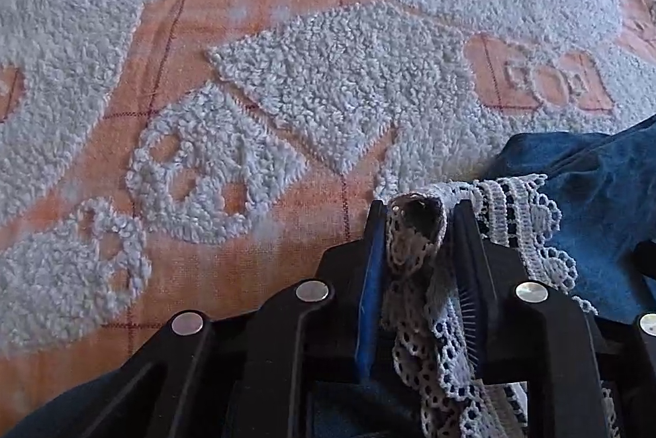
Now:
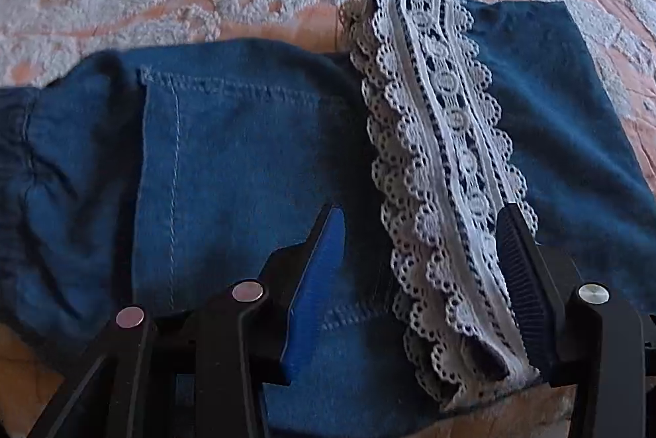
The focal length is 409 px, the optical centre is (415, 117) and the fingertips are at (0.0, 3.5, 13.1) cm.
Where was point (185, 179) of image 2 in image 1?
out of view
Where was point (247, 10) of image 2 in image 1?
[187, 210]
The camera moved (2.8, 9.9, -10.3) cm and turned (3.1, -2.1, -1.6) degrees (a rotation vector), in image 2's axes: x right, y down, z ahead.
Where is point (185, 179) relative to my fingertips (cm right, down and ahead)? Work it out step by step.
In image 1: out of view, so can't triangulate
Depth by eye ≈ 12.1 cm
Right of the camera ≈ -7.8 cm
Down from the camera ≈ 2.1 cm
From the fingertips = (right, down, depth) - fingertips = (-7.8, 2.1, 12.1) - (0.0, 3.5, 13.1) = (-7.8, -1.4, -1.0) cm
Between the fingers? no
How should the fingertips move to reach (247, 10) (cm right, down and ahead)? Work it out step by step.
In image 1: (187, 210)
Lens distortion: too large to triangulate
Depth by eye ≈ 22.3 cm
Right of the camera ≈ -10.1 cm
Down from the camera ≈ -6.4 cm
From the fingertips = (right, down, depth) - fingertips = (-10.1, -6.4, 22.3) - (0.0, 3.5, 13.1) = (-10.1, -9.9, 9.2) cm
Between the fingers? no
